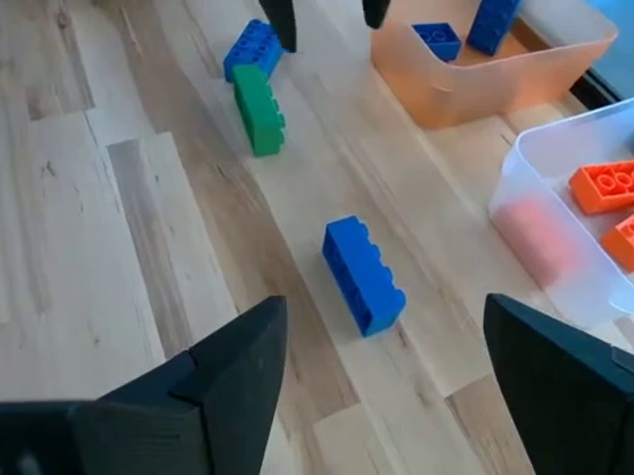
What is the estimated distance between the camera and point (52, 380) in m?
0.227

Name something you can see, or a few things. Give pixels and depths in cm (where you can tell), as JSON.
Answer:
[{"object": "orange bin", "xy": [488, 54]}, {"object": "clear bin", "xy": [540, 173]}, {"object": "lone blue block", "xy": [362, 276], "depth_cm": 23.9}]

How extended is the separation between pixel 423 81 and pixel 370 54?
9.3cm

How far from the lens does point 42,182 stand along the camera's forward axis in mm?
291

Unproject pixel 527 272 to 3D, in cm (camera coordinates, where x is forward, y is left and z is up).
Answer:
(28.3, -14.5, -2.4)

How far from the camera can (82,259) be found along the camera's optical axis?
265 millimetres

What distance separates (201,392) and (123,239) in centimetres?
23.5

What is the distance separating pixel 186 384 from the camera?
65 mm

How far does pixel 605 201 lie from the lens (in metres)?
0.299

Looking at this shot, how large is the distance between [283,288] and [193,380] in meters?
0.198

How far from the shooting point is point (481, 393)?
0.782 feet

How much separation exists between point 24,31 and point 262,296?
310mm

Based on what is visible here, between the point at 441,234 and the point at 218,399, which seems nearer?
the point at 218,399

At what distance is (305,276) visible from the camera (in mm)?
269

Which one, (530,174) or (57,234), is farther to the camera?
(57,234)

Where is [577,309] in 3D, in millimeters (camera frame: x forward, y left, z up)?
(253, -162, -45)

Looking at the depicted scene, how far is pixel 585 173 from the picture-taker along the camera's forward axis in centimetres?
30.5

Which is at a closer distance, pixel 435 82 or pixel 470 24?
pixel 435 82
